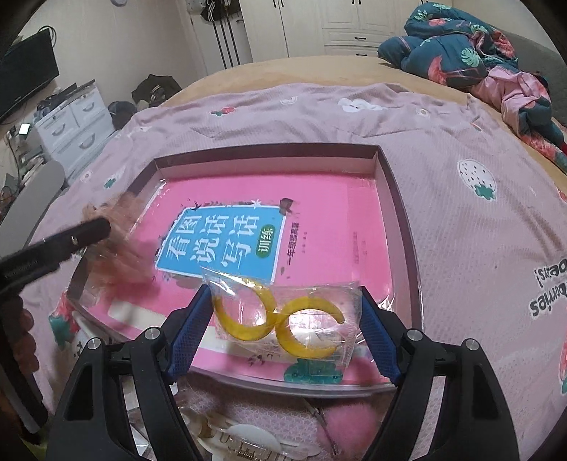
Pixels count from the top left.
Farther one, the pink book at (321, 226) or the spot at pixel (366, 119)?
It's the spot at pixel (366, 119).
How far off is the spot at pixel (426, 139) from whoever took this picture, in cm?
Estimated at 26.0 centimetres.
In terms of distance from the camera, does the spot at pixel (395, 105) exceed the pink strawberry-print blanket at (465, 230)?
yes
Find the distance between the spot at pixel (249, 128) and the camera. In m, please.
0.323 metres, roughly.
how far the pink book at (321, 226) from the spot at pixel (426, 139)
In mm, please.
That's roughly 230 millimetres.
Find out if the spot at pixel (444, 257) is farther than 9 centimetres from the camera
yes
